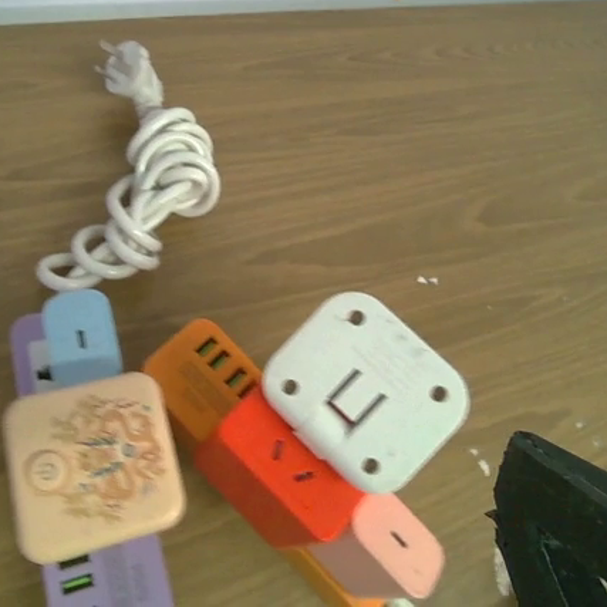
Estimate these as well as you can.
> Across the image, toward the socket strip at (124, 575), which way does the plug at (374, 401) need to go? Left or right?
Left
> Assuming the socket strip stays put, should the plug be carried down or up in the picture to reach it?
Down
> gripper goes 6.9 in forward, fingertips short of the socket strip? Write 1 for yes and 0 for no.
0
